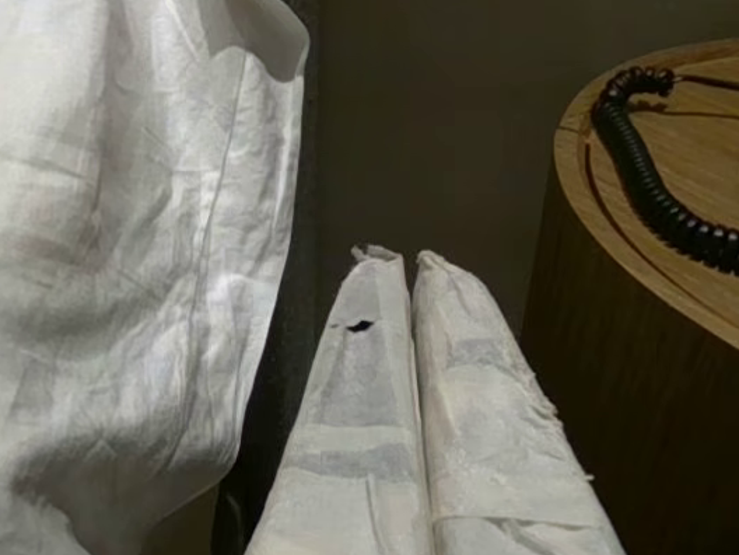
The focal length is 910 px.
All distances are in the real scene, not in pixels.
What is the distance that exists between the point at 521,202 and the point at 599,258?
16.12 inches

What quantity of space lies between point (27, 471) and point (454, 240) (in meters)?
0.611

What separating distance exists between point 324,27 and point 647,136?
1.021ft

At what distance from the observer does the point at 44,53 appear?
1.139ft

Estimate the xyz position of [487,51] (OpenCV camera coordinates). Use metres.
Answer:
(0.093, -0.177, 0.735)

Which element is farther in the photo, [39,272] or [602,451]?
[602,451]

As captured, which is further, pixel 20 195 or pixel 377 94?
pixel 377 94

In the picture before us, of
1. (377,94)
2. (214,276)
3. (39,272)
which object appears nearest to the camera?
(39,272)

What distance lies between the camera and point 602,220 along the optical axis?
42.7 cm

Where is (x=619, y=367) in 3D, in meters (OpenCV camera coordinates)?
(0.111, 0.041, 0.408)

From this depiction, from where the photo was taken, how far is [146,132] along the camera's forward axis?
15.63 inches

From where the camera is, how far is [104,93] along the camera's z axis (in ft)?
1.167

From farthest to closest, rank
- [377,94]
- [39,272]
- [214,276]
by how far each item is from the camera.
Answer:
[377,94] > [214,276] > [39,272]

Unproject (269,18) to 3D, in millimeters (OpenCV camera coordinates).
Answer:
(-46, -118, 425)

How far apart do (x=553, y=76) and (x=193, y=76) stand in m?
0.400

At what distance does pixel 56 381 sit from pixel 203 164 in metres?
0.153

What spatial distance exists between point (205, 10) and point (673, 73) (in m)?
0.306

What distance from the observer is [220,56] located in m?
0.421

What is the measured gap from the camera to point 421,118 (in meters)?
0.769

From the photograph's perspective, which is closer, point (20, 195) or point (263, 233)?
point (20, 195)

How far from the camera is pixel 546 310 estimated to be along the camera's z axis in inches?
18.61

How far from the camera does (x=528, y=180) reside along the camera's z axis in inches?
31.50

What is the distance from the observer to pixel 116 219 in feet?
1.169
